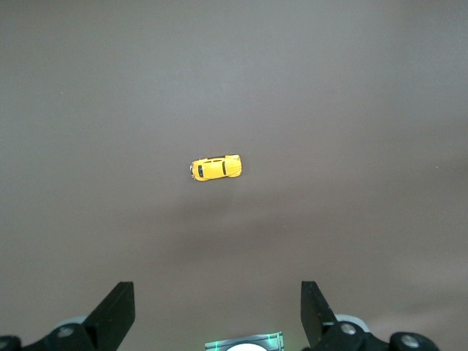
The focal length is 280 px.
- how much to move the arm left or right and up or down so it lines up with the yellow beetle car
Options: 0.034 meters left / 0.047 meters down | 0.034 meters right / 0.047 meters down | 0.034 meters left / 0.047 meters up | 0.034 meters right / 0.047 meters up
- 0.034 meters left / 0.047 meters up
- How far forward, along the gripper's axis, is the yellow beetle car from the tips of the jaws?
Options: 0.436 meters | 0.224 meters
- 0.436 meters
